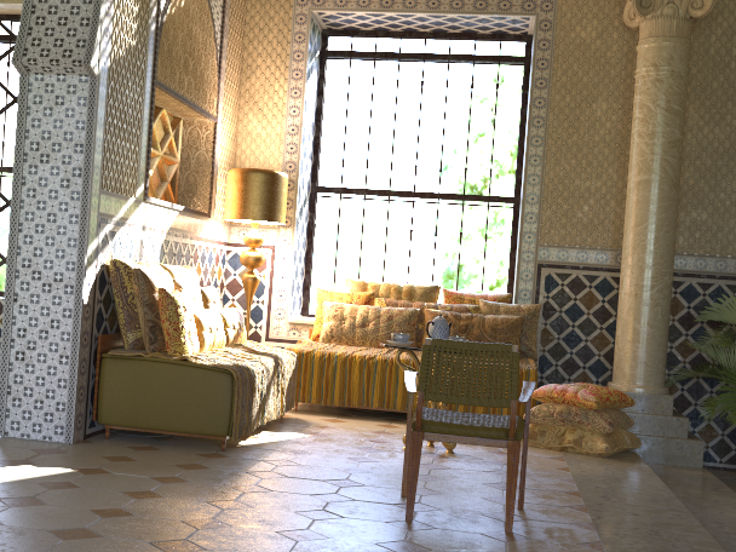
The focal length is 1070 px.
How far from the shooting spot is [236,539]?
6128mm

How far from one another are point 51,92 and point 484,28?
6947 mm

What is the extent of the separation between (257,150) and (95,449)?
6.00m

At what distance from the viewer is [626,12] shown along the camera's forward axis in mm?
12974

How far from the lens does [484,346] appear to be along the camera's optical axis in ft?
23.1

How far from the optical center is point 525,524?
725cm

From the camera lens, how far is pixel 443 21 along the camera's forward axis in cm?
1392

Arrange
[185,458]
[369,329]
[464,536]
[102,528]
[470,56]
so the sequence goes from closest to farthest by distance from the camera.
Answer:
[102,528]
[464,536]
[185,458]
[369,329]
[470,56]

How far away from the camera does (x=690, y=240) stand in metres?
13.2

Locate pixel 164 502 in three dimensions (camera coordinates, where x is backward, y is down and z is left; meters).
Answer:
(-6.91, 1.49, 1.33)

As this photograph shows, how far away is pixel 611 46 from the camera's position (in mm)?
13321

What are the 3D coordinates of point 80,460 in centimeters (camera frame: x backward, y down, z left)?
(-815, 143, 223)

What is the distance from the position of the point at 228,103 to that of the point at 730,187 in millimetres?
6130

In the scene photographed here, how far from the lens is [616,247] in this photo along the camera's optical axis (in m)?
13.3

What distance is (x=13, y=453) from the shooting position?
8.21 meters

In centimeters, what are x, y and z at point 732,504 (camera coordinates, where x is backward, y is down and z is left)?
(-978, 203, -323)

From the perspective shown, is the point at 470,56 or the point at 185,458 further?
the point at 470,56

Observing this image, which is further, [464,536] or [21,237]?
[21,237]

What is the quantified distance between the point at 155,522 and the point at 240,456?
8.45ft

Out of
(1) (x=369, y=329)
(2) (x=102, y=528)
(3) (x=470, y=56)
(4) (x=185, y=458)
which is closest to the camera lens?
(2) (x=102, y=528)

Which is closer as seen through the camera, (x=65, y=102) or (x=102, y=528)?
(x=102, y=528)

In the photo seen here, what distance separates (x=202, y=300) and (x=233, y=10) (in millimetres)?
4181

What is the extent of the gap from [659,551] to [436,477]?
2.33m
